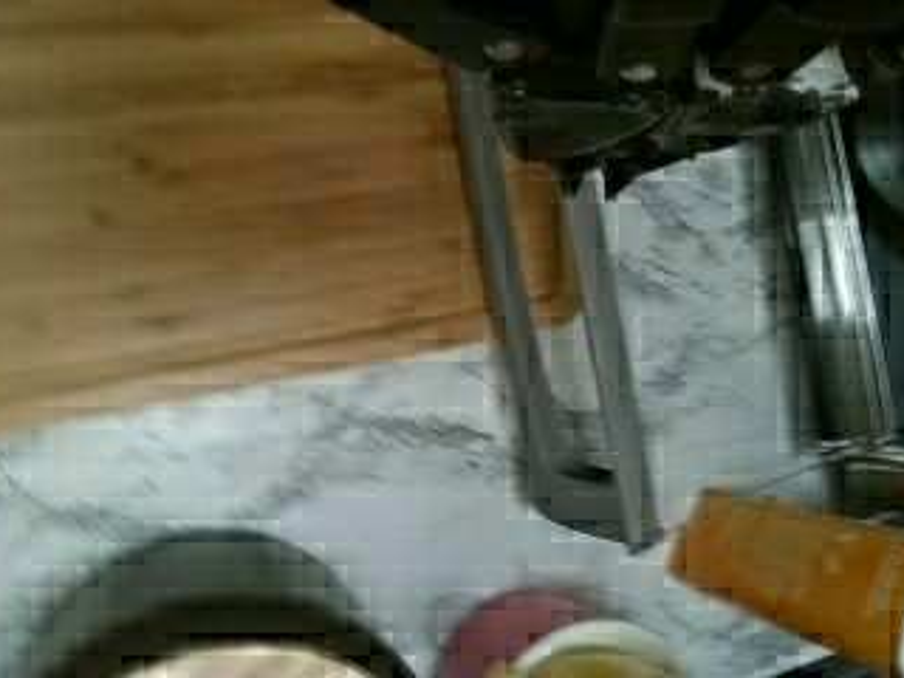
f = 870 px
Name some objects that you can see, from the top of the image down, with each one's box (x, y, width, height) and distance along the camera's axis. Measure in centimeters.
dark gray bowl: [8, 531, 404, 147]; 30.5 cm
red cup: [435, 588, 161, 90]; 41.9 cm

